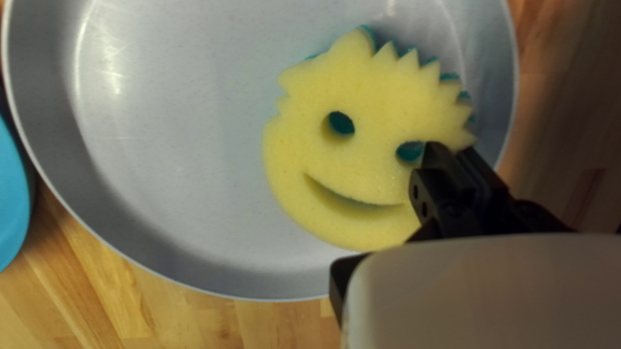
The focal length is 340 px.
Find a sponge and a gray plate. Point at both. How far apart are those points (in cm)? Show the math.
Sponge: pixel (336, 167), depth ≈ 16.3 cm
Gray plate: pixel (168, 149), depth ≈ 20.1 cm
Gap in the image plane ≈ 9.6 cm
Depth gap = 20.1 - 16.3 = 3.8 cm
Straight-line distance = sqrt(gap in the image plane^2 + depth gap^2) = sqrt(9.6^2 + 3.8^2) = 10.3 cm
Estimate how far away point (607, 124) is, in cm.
20.9
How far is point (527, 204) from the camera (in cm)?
11.4
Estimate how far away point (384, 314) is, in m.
0.066
